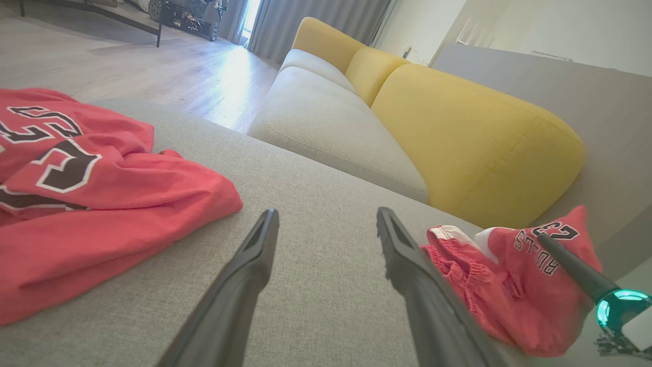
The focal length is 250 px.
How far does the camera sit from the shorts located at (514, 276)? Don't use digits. twenty-eight centimetres
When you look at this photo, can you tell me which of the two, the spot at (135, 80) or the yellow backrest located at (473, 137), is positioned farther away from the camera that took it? the spot at (135, 80)
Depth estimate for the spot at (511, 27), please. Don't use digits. one hundred forty-nine centimetres
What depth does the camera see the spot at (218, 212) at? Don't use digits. twenty-two centimetres
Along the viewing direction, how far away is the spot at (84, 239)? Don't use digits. fifteen centimetres
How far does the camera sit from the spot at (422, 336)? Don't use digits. six centimetres
